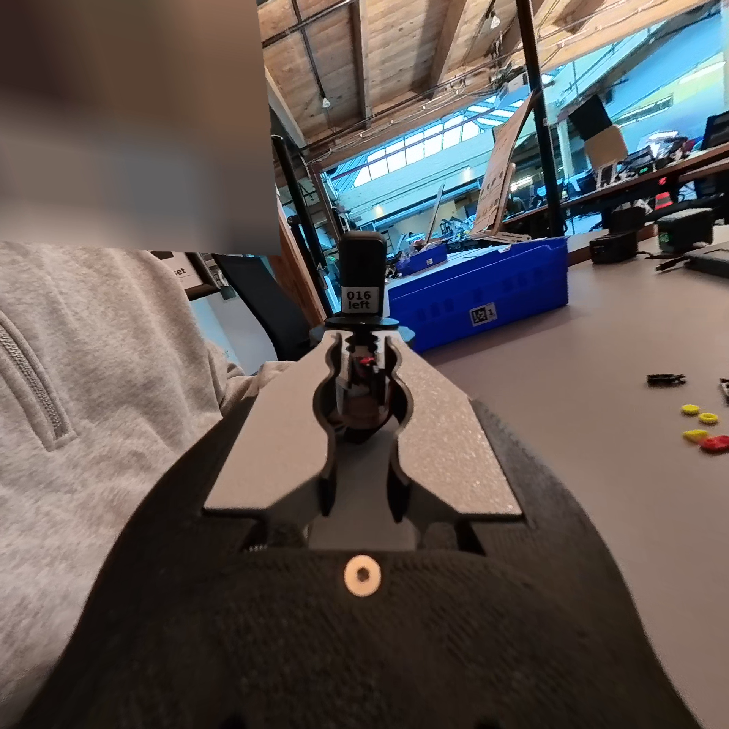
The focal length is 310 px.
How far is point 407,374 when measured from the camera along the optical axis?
105 mm

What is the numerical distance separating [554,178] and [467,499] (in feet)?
5.945

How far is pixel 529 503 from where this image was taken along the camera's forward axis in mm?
65

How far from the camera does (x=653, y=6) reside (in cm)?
452.0

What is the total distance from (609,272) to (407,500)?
711mm

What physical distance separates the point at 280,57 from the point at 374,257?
16.118ft

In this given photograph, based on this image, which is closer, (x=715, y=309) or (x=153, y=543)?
(x=153, y=543)

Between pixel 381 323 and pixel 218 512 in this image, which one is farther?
pixel 381 323

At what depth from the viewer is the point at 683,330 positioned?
0.303 metres

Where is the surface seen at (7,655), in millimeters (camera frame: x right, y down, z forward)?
(-125, 102, 107)

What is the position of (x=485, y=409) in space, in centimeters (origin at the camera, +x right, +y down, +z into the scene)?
(3.6, 1.3, 9.0)

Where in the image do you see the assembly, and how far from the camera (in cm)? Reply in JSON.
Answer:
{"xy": [366, 360], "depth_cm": 17.4}

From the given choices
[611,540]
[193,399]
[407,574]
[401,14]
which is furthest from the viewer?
[401,14]

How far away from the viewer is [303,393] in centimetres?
9.5

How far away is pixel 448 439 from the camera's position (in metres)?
0.080

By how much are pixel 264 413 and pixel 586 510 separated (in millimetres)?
188

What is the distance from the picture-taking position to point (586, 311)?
43.8 cm

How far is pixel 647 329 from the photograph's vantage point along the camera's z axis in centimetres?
33.0
